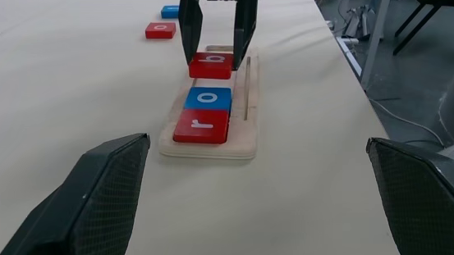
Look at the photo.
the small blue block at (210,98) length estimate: 29mm
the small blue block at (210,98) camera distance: 213mm
